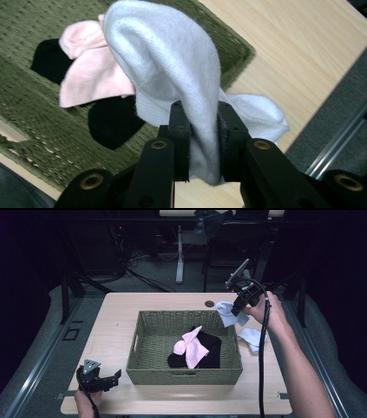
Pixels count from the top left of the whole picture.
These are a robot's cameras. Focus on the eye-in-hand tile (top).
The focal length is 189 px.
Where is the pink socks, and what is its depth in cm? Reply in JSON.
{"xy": [88, 74], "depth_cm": 27.4}
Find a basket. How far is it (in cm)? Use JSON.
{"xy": [25, 26], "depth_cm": 30.2}
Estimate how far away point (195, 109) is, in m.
0.083
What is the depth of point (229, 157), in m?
0.079
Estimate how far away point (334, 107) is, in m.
1.023
